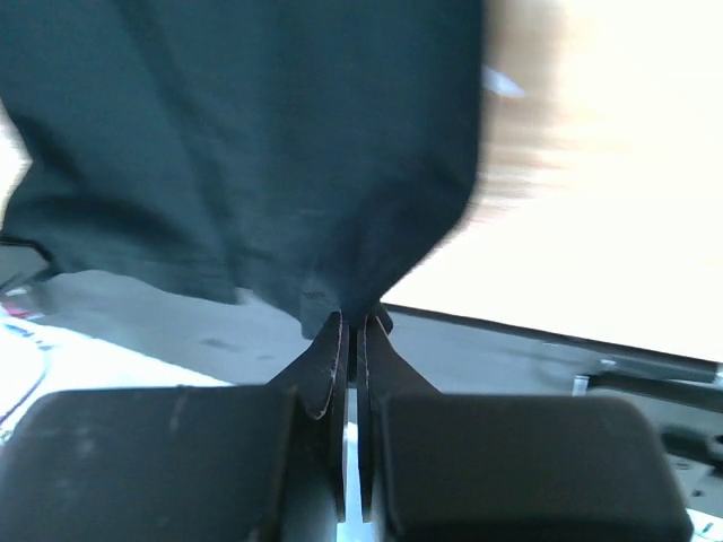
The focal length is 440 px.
Prompt: Which of pixel (519, 104) or pixel (691, 503) is the shorter distance from the camera?
Response: Pixel (519, 104)

Prompt: What's the range from the camera to pixel (357, 281)?
Response: 17.5 cm

Prompt: Report the depth difference of pixel (260, 270) with respect to pixel (507, 176).
Response: 7.2 cm

